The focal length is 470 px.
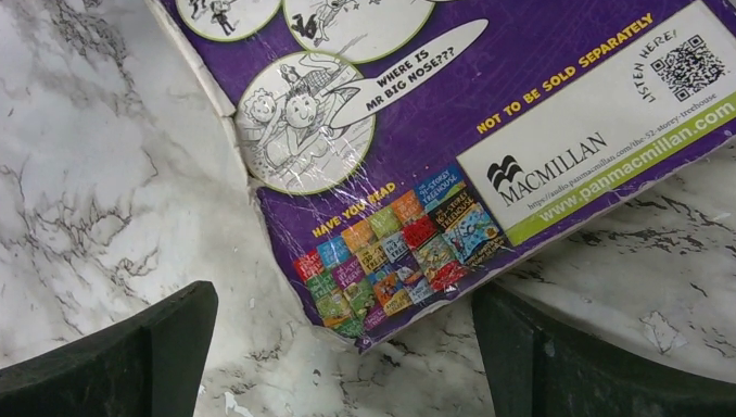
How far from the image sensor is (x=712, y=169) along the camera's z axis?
0.128 meters

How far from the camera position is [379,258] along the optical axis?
13.0cm

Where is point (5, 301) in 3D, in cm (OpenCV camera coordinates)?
(-21.1, 5.4, 26.6)

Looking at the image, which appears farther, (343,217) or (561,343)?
(343,217)

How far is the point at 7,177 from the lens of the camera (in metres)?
0.271

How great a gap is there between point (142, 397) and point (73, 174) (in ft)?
0.633

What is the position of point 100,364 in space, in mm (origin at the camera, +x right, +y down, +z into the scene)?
(-47, 28, 81)

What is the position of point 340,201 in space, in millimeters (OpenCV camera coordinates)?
(-8, -2, 134)

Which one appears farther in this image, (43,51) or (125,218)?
(43,51)

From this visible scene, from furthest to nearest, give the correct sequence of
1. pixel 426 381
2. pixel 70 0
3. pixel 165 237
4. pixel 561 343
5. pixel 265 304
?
1. pixel 70 0
2. pixel 165 237
3. pixel 265 304
4. pixel 426 381
5. pixel 561 343

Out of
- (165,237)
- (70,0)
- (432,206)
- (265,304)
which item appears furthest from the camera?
(70,0)

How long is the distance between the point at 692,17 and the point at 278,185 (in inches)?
4.42

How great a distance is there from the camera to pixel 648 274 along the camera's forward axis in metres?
0.133

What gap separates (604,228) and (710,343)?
4.1 centimetres

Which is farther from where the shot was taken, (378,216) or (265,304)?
(265,304)

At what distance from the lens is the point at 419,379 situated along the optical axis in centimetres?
15.9

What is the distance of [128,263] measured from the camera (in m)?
0.223

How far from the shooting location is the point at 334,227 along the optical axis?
0.133 metres

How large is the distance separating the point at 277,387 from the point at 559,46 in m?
0.154

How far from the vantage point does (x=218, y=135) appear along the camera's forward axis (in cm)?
20.3

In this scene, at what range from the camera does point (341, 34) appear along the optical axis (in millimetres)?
140

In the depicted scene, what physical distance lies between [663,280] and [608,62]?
0.204 feet

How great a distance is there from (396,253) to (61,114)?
0.220m
